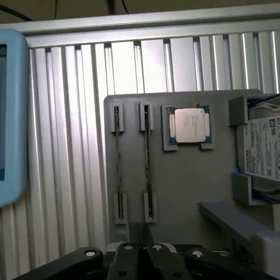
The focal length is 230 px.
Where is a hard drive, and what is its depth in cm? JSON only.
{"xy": [278, 158], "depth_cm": 21.4}
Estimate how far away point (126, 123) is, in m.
0.298
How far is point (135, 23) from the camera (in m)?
0.306
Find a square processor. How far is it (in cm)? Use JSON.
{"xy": [188, 125], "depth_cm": 28.3}
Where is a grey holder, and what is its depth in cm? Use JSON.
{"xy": [184, 193], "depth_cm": 29.5}
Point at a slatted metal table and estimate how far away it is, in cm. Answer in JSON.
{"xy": [74, 146], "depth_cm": 30.6}
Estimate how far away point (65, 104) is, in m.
0.307
